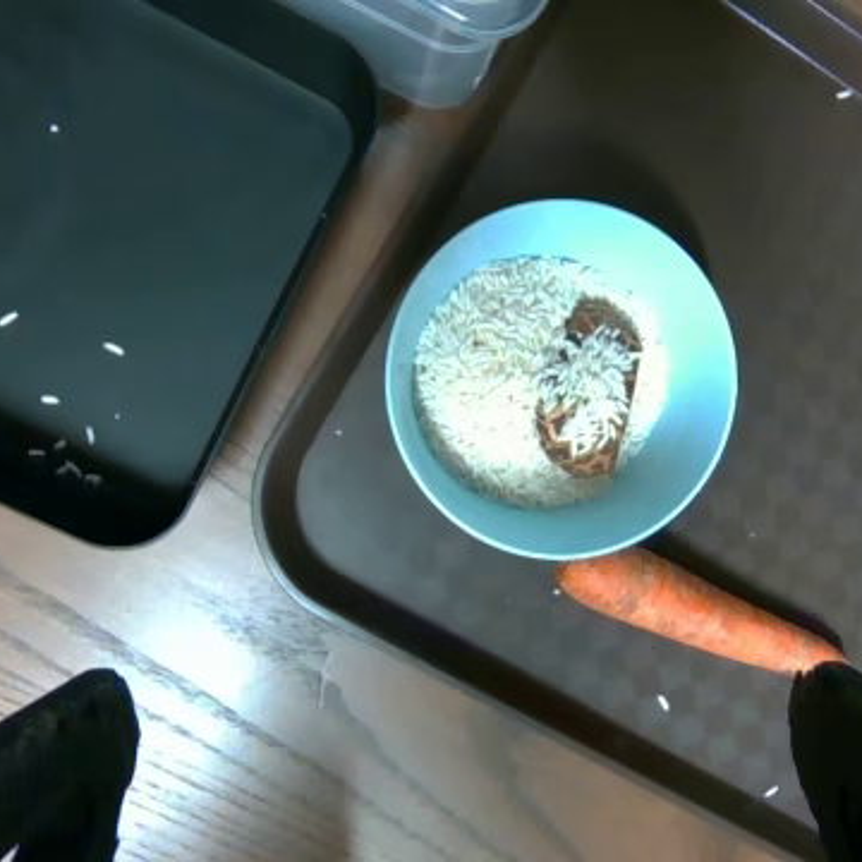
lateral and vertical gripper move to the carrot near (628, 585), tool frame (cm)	6.0 to the right, 10.3 down
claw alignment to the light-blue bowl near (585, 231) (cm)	4.3 to the right, 1.5 up
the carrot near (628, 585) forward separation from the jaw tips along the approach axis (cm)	16.0
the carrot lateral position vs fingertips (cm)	6.0 to the right
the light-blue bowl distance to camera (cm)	27.5
